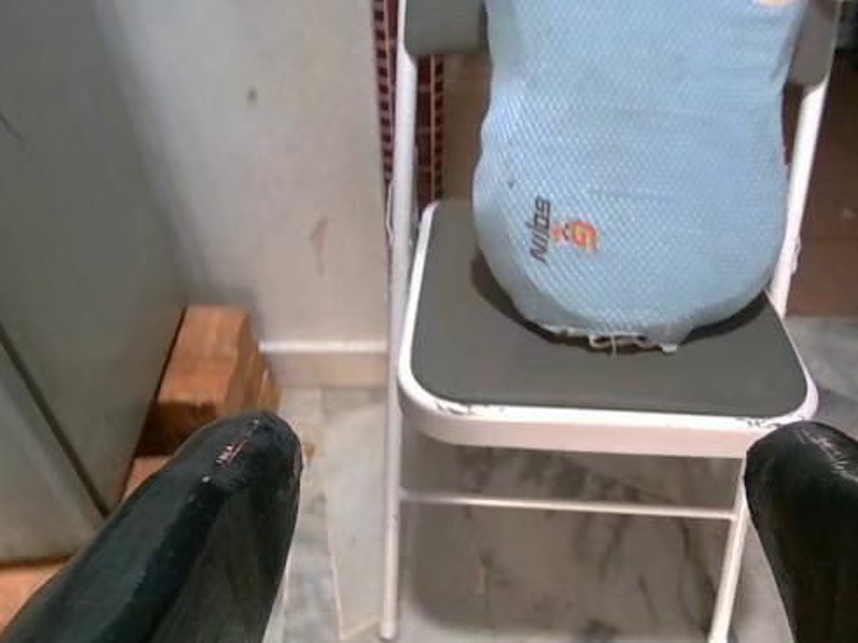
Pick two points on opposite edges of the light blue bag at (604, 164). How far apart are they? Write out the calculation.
Real size ≈ 28.3 cm
Opposite edges: (480, 156), (786, 177)
Apparent size = √((786 - 480)² + (177 - 156)²) = 307 px
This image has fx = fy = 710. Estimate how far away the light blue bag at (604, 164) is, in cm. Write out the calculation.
Distance from the camera = focal length · real size / apparent size = 710 · 28.3 / 307 = 65.4 cm
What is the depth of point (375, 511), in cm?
99.0
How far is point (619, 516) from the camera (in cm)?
100.4
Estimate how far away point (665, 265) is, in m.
0.626
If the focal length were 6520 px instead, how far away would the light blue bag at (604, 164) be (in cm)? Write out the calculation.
Distance from the camera = focal length · real size / apparent size = 6520 · 28.3 / 307 = 601.0 cm
